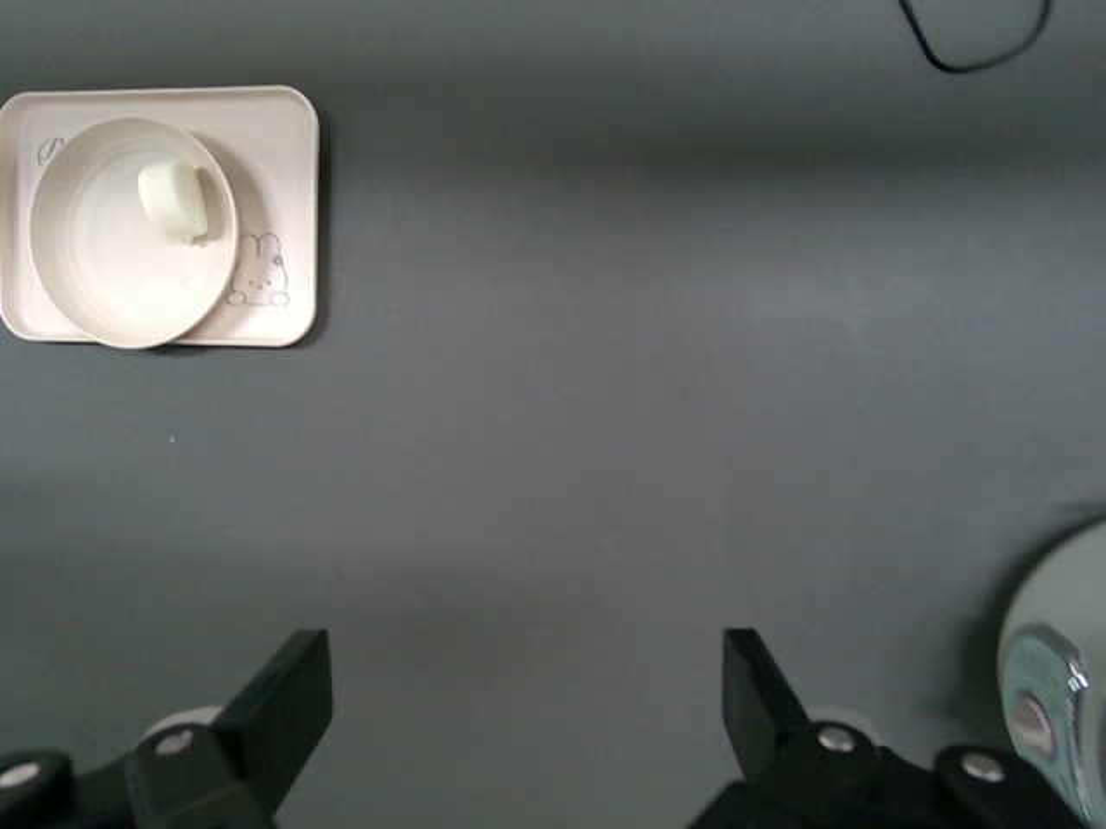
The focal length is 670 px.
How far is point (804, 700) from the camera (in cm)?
54.2
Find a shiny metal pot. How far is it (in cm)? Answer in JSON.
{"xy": [1058, 693], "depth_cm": 42.0}
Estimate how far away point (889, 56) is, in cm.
50.9
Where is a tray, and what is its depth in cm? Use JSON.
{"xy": [286, 156], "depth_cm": 57.6}
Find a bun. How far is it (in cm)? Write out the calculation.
Pixel: (177, 201)
Endpoints: (163, 163), (182, 242)
Size in pixels = √((182 - 163)² + (242 - 163)²) = 81 px
Physical size ≈ 6.4 cm
Distance = focal length × physical size / size in pixels = 670 × 6.4 / 81 = 52.9 cm
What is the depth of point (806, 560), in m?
0.535
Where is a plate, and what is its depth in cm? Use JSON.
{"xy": [87, 268], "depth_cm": 60.7}
